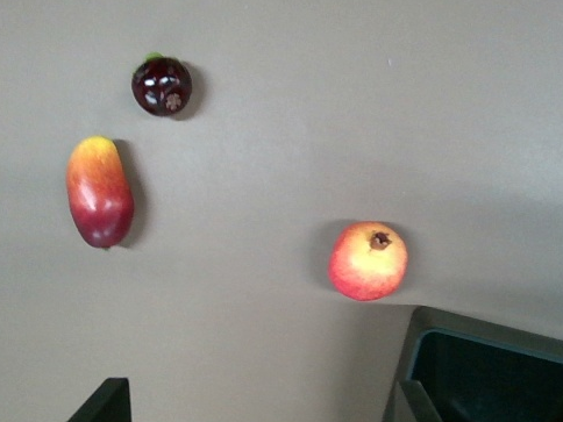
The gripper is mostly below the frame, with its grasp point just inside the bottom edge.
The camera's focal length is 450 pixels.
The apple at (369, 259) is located 26.7 cm from the end effector's fingertips.
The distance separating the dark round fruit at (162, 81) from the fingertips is 37.5 cm.
